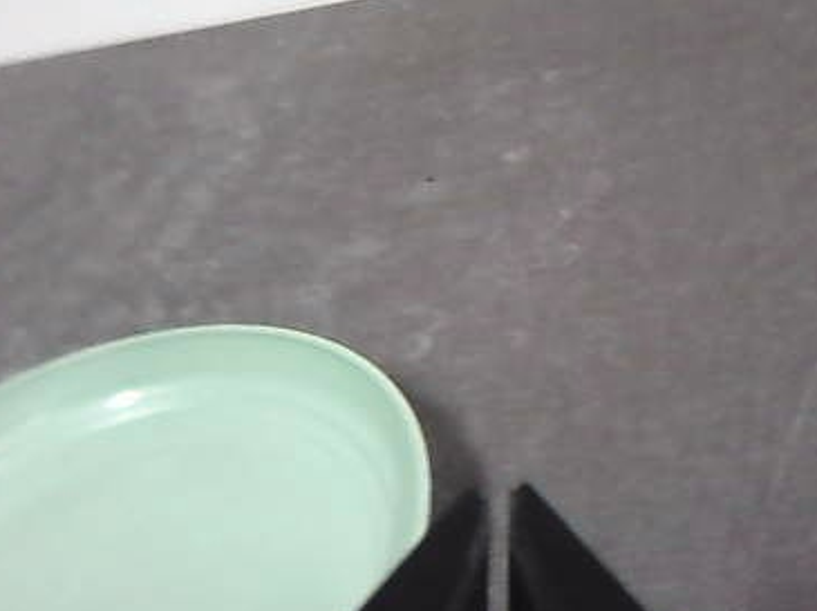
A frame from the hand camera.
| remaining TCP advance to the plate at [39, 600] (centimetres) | 14 |
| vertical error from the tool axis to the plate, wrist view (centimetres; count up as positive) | -12 |
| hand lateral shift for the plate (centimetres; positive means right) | -13 |
